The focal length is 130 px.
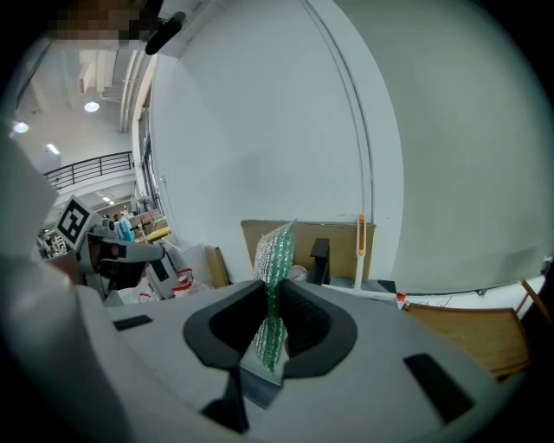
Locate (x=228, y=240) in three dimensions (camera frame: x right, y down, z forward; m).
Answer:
(-0.322, 0.147, 0.840)

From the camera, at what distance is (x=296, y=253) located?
0.549 meters

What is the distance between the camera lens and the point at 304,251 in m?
0.525

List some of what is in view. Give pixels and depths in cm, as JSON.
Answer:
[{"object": "scrubber", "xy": [274, 277], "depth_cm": 10.3}]

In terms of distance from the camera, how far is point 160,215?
211.6 cm

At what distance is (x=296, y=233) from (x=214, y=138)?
696 millimetres

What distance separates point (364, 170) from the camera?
0.350 metres

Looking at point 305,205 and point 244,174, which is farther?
point 244,174

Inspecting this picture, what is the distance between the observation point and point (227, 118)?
0.558 m

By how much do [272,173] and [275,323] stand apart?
515mm

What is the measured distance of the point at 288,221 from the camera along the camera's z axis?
1.803 ft

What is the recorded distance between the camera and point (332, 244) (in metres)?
0.447

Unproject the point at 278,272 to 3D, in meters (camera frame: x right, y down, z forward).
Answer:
(0.002, 0.046, 0.104)

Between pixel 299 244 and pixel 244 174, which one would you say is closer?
pixel 299 244

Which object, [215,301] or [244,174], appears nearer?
[215,301]

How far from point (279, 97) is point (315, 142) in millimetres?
247

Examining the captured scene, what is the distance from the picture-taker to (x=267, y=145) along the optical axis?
500mm

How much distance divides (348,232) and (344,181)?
0.563 feet
